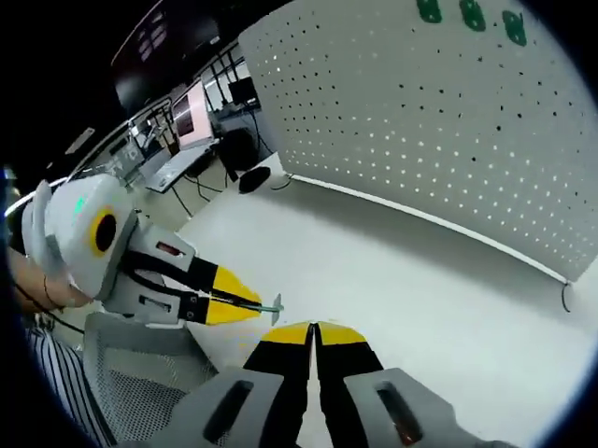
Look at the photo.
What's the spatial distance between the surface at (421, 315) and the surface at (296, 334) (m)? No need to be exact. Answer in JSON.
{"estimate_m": 0.18}

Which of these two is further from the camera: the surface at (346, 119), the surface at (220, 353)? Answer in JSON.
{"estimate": "surface at (346, 119)"}

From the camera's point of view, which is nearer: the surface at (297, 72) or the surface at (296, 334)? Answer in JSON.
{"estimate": "surface at (296, 334)"}

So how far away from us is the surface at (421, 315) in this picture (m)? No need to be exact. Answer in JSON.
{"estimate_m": 0.19}

